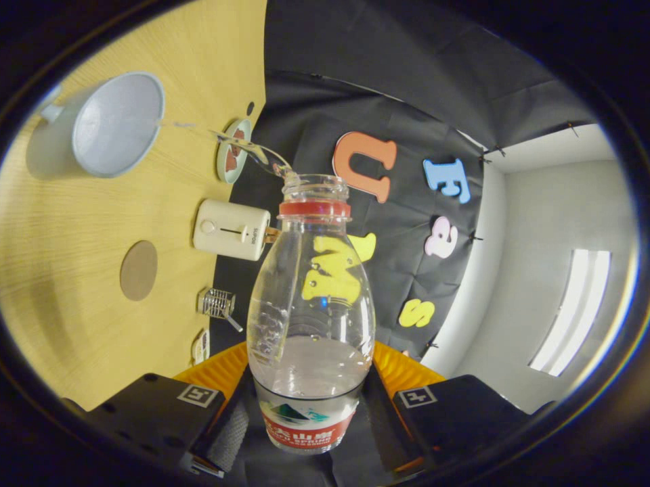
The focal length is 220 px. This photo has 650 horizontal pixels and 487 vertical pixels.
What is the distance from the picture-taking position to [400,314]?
1103 mm

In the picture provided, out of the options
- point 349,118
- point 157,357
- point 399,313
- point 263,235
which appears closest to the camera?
point 157,357

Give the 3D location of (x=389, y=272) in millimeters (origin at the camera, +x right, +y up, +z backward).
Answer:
(312, -160, -1030)

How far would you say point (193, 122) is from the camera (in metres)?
0.273

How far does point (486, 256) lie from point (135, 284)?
1.948 m

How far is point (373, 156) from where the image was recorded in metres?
0.903

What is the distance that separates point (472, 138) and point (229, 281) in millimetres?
1562

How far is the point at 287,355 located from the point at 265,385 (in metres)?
0.024

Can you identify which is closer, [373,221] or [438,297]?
[373,221]

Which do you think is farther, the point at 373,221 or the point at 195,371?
the point at 373,221

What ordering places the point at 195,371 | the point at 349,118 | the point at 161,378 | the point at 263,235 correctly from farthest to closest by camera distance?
the point at 349,118
the point at 263,235
the point at 195,371
the point at 161,378

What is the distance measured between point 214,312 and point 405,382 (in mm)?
613

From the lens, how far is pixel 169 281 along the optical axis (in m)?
0.358

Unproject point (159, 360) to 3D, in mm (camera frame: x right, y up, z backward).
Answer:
(-331, -270, -292)

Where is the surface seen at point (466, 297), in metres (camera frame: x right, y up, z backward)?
(1.075, -0.452, -1.378)

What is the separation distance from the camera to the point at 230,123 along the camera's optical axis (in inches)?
17.59

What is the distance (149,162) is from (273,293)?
0.282m

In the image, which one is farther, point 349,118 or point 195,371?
point 349,118

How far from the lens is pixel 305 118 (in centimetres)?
77.5

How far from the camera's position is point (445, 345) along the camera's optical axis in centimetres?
139.7

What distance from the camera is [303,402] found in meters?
0.072

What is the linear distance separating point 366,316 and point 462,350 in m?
2.187

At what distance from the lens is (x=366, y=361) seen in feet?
0.284
